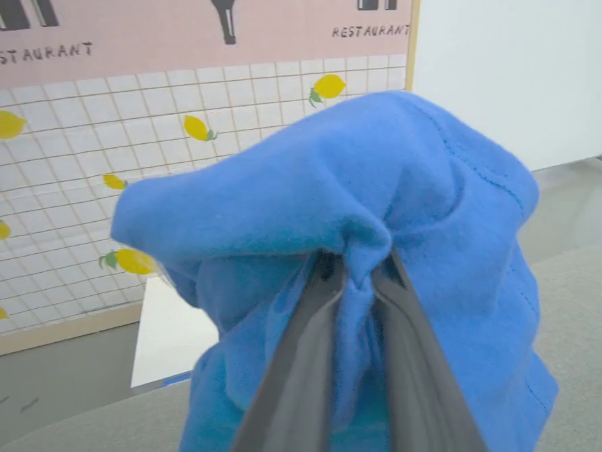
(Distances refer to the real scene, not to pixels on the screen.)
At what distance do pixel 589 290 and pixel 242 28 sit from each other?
730mm

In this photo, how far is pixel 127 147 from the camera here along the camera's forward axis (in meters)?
0.675

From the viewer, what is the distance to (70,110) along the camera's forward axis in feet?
2.020

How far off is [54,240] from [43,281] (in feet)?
0.401

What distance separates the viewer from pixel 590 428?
0.300 m

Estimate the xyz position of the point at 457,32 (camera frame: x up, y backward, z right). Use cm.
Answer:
(55.3, -85.9, 44.1)

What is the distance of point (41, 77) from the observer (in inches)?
22.62

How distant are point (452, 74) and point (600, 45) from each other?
0.631 meters

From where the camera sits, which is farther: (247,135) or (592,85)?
(592,85)

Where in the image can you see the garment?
(353, 181)

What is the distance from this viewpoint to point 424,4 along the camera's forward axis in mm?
797

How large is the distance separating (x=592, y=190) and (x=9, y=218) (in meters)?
1.899

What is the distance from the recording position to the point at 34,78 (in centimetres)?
57.4

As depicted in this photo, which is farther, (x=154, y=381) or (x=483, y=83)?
(x=483, y=83)

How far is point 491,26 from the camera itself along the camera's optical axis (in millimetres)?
868

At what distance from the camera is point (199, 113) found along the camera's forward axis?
669mm

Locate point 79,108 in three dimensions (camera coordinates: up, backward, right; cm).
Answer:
(20.7, -61.6, -38.7)

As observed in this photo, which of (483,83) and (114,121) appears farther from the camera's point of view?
(483,83)
